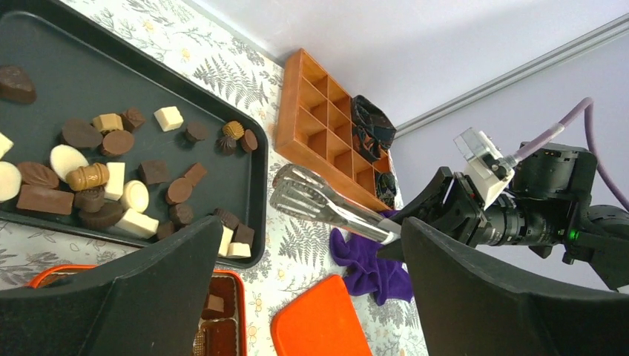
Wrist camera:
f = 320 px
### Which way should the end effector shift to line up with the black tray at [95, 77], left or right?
The black tray at [95, 77]? left.

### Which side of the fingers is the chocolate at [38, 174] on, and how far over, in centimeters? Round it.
Estimate: 24 cm to the left.

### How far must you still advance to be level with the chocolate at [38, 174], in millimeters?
Roughly 99 mm ahead of the tips.

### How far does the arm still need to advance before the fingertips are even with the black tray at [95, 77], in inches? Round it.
9 in from the fingertips.

